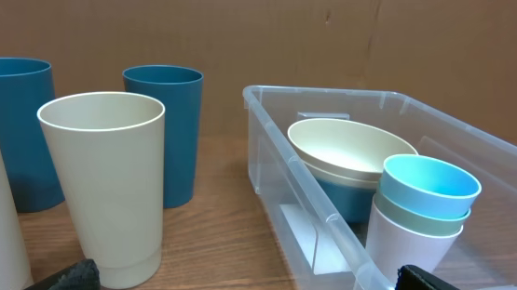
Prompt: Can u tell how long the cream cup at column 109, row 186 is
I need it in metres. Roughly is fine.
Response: around 0.18 m

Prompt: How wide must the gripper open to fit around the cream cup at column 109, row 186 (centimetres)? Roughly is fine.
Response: Somewhere near 8 cm.

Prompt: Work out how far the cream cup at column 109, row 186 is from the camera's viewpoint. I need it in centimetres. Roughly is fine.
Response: About 22 cm from the camera.

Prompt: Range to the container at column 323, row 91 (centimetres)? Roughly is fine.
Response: About 47 cm from the camera.

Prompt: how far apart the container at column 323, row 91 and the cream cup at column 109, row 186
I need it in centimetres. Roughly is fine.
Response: About 36 cm.

